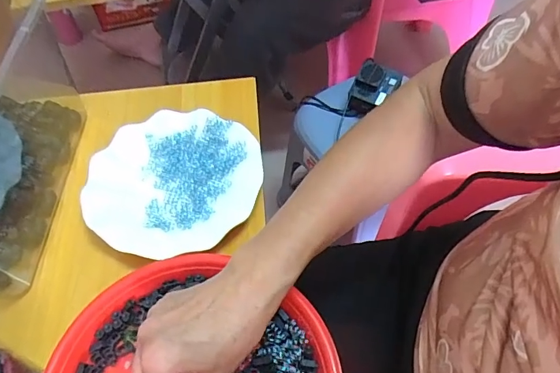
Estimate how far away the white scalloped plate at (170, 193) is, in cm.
44.3
